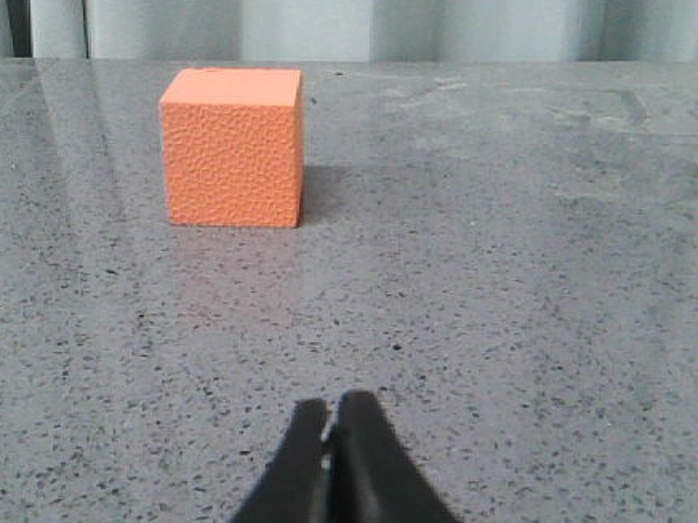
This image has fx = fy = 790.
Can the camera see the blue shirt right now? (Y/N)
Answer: N.
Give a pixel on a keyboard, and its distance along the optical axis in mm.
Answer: Keyboard not found.
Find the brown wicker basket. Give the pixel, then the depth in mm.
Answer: Not in the image.
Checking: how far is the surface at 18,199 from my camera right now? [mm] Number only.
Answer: 388
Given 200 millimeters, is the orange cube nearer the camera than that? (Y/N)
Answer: N.
